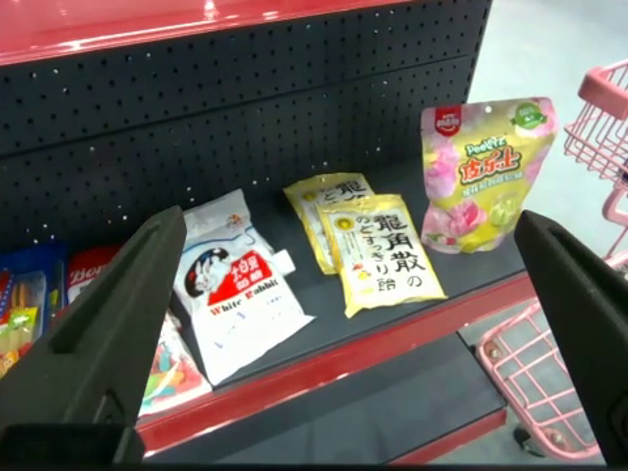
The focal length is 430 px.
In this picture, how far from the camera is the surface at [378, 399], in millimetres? 858 mm.
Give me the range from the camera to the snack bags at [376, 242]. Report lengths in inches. 22.8 in.
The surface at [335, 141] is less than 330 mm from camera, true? No.
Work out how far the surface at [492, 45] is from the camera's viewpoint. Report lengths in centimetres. 244.5 cm.
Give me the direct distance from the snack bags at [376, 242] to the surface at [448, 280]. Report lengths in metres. 0.108 m.
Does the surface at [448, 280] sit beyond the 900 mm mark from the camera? No.
